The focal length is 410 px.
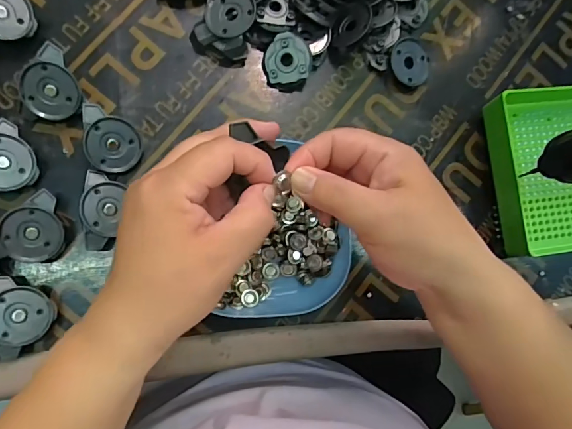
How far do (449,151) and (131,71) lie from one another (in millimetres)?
296

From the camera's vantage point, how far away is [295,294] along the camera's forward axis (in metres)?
0.347

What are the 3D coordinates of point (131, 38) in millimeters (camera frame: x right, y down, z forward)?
(-132, -149, 359)

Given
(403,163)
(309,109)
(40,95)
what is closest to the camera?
(403,163)

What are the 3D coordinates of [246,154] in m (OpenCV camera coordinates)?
(-0.022, -0.033, 0.229)

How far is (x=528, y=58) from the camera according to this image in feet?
1.390

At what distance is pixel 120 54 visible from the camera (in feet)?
1.171

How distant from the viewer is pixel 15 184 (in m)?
0.315

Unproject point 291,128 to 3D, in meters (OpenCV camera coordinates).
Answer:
(0.005, -0.076, 0.374)

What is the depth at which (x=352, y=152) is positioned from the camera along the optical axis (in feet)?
0.836

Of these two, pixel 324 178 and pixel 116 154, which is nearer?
pixel 324 178

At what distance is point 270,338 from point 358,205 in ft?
0.516

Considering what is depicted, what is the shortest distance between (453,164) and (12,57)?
395mm

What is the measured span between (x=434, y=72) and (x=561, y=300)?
24.7 cm

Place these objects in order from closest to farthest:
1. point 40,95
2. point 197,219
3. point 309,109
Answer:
point 197,219
point 40,95
point 309,109

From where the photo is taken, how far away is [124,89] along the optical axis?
353 millimetres

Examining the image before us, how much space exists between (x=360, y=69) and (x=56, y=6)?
266mm

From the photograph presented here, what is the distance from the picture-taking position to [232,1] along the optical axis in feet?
1.161

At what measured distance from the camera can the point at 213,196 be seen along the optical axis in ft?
0.867

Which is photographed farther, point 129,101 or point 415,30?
point 415,30

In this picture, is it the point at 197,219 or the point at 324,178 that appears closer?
the point at 197,219

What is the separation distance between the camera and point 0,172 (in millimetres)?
310

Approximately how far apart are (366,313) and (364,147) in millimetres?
171
